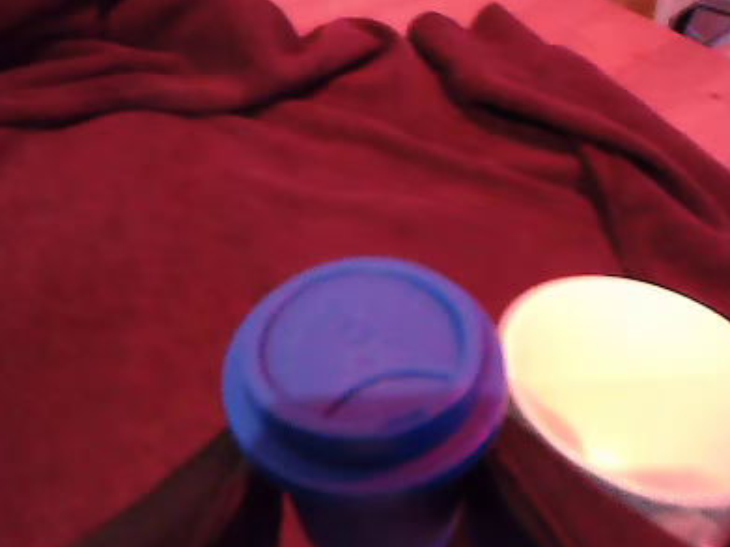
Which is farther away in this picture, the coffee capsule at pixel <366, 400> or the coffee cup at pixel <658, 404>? coffee cup
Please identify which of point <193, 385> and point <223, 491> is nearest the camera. point <223, 491>
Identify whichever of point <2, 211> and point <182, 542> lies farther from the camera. point <2, 211>
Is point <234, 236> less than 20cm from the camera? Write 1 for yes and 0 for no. 0
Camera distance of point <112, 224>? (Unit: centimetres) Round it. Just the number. 36
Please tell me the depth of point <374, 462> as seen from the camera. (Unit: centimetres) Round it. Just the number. 9
